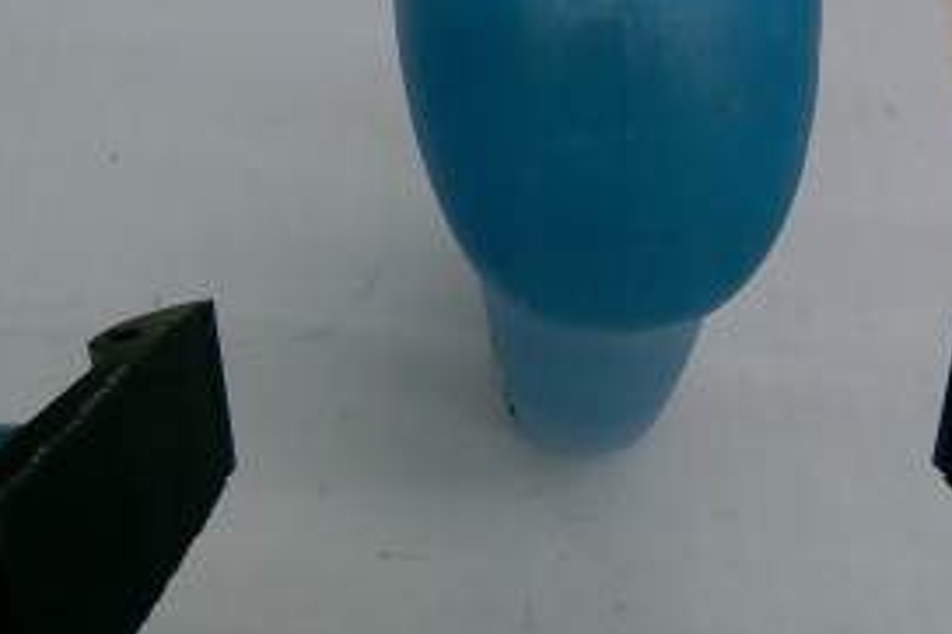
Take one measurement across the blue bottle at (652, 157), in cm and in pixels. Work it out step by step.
True span ≈ 4.4 cm
Endpoints: (425, 157), (803, 157)
Span in the image = 803 - 425 = 378 px
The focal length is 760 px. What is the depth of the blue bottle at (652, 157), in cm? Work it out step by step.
Distance from the camera = focal length · true span / span in the image = 760 · 4.4 / 378 = 8.8 cm
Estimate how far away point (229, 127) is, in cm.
27.3
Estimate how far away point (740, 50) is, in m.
0.080
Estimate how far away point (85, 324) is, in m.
0.251
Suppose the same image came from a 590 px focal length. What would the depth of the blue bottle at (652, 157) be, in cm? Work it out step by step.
Distance from the camera = focal length · true span / span in the image = 590 · 4.4 / 378 = 6.9 cm
